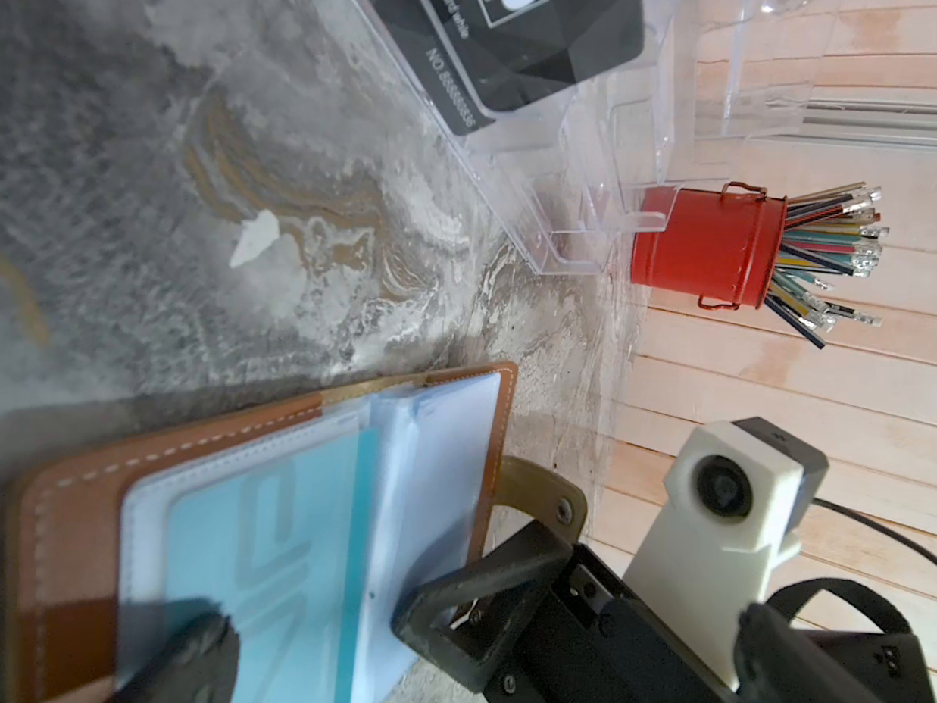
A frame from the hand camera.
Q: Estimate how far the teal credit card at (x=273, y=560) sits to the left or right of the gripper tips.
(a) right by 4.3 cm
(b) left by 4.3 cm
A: (b) left by 4.3 cm
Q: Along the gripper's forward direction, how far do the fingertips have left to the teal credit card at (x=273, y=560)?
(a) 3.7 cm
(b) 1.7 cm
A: (b) 1.7 cm
